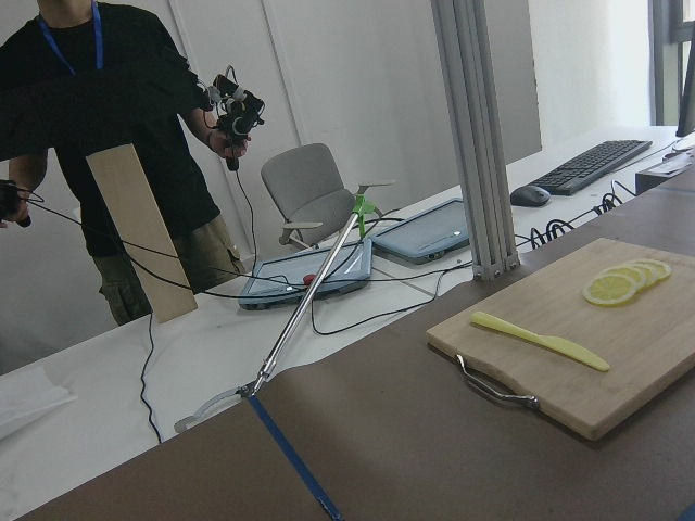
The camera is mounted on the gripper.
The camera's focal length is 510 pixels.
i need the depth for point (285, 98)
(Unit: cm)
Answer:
Approx. 250.4 centimetres
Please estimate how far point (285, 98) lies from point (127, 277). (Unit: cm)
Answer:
Approx. 144.1 centimetres
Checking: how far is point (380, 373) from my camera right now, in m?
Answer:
Approx. 0.590 metres
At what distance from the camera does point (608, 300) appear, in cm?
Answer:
Approx. 57.6 centimetres
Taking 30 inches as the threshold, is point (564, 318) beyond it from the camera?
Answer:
No
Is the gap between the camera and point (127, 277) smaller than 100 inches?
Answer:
Yes
